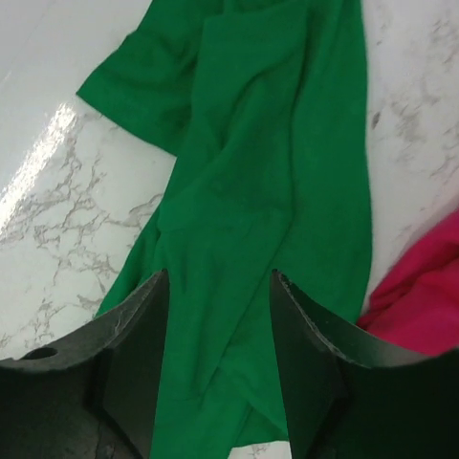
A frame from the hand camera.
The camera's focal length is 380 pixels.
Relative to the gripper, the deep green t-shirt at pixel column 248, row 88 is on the right.
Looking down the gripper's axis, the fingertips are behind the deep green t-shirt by sixteen centimetres.
